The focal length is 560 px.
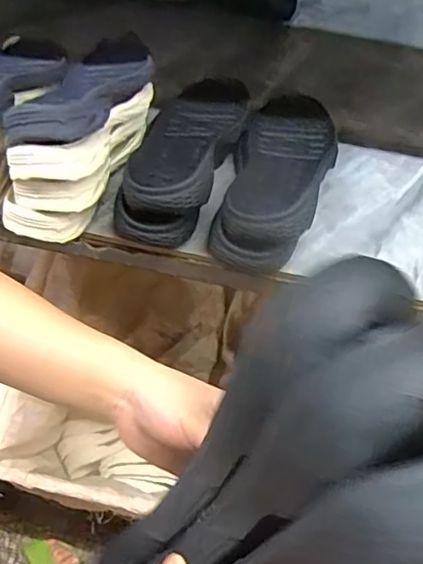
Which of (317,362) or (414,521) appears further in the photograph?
(317,362)

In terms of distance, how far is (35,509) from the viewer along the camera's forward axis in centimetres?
127.3

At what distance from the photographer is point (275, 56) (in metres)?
0.913

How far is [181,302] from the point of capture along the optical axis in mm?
1317

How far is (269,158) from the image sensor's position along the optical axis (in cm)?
66.9

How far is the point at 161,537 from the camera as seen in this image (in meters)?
0.296

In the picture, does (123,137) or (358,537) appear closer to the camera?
(358,537)

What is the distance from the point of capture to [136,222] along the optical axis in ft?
1.847

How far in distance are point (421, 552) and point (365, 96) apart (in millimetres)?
808

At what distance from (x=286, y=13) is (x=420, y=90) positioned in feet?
0.809

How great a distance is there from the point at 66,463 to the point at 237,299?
1.734 feet

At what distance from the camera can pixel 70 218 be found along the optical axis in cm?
56.2

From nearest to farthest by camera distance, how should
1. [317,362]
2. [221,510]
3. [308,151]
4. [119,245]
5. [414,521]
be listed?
[414,521], [317,362], [221,510], [119,245], [308,151]

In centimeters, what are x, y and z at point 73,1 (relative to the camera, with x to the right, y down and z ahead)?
(-22.9, -46.4, 94.3)

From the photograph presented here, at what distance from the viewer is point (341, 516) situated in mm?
218

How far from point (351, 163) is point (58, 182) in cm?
37.7

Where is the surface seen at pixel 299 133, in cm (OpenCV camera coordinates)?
(10.7, -18.1, 70.3)

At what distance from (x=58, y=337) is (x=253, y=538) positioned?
7.74 inches

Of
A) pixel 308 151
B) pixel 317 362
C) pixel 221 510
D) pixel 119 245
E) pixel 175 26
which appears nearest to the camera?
pixel 317 362

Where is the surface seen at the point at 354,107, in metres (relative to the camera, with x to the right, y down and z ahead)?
(0.219, -0.269, 0.896)

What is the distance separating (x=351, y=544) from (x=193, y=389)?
6.66 inches

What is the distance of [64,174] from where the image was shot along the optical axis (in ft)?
1.716

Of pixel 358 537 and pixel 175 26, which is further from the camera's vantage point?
pixel 175 26
